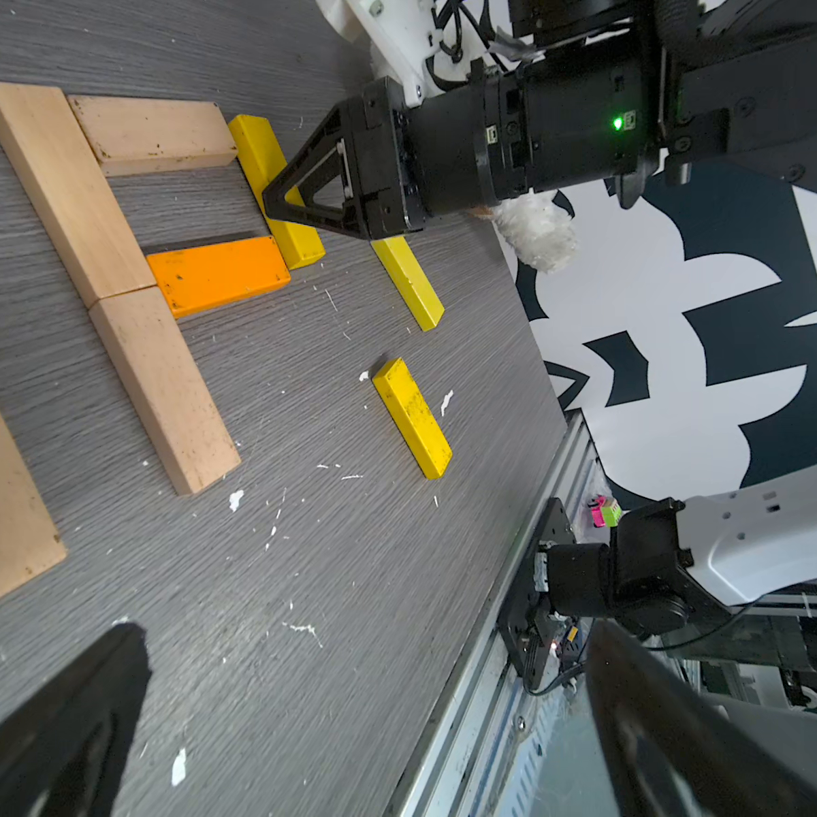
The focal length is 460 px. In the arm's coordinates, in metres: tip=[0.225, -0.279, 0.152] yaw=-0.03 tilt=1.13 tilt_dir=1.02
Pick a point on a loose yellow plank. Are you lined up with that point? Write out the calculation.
Loose yellow plank: pixel (410, 283)
Where the gripper would land if lowered vertically: (102, 635)
Gap right in the image: about 0.190 m
Gap up in the image: about 0.252 m
Image right, in the arm's axes = (cos(yaw), sin(yaw)) = (cos(-0.03), sin(-0.03)) = (1.000, -0.030)
Image up, in the arm's axes = (-sin(yaw), cos(yaw)) = (0.030, 1.000)
Move = gap right * image right + gap up * image up = 0.190 * (1.000, -0.030) + 0.252 * (0.030, 1.000) = (0.198, 0.246) m
Goal = tip + move = (0.225, -0.279) + (0.198, 0.246) = (0.423, -0.033) m
Distance to move = sqrt(0.198^2 + 0.246^2) = 0.316 m
Lined up (within 0.02 m)? 0.316 >= 0.02, so no
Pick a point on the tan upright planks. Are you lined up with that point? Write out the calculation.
Tan upright planks: pixel (107, 283)
Where the gripper would land if lowered vertically: (102, 635)
Gap right in the image: about -0.034 m
Gap up in the image: about 0.130 m
Image right, in the arm's axes = (cos(yaw), sin(yaw)) = (cos(-0.03), sin(-0.03)) = (1.000, -0.030)
Image up, in the arm's axes = (-sin(yaw), cos(yaw)) = (0.030, 1.000)
Move = gap right * image right + gap up * image up = -0.034 * (1.000, -0.030) + 0.130 * (0.030, 1.000) = (-0.030, 0.131) m
Goal = tip + move = (0.225, -0.279) + (-0.030, 0.131) = (0.195, -0.148) m
Distance to move = sqrt((-0.030)^2 + 0.131^2) = 0.134 m
Lined up (within 0.02 m)? 0.134 >= 0.02, so no
